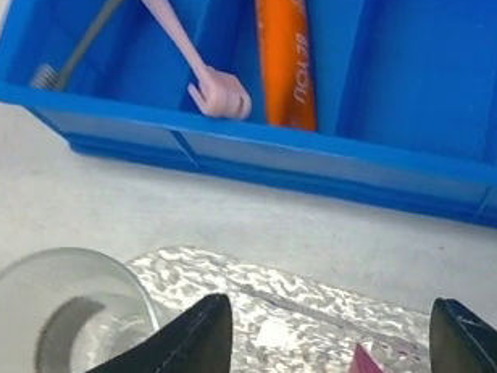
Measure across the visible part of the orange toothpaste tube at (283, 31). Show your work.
Actual size ≈ 2.8 cm
Opposite edges: (259, 34), (307, 29)
Size in pixels = sqrt((307 - 259)^2 + (34 - 29)^2) = 48 px
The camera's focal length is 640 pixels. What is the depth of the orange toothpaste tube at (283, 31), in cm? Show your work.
Depth = focal length * actual size / size in pixels = 640 * 2.8 / 48 = 37.3 cm
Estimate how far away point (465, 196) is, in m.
0.324
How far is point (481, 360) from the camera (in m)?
0.101
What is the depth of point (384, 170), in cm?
30.2
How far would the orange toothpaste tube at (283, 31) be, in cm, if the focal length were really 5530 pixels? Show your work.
Depth = focal length * actual size / size in pixels = 5530 * 2.8 / 48 = 322.6 cm
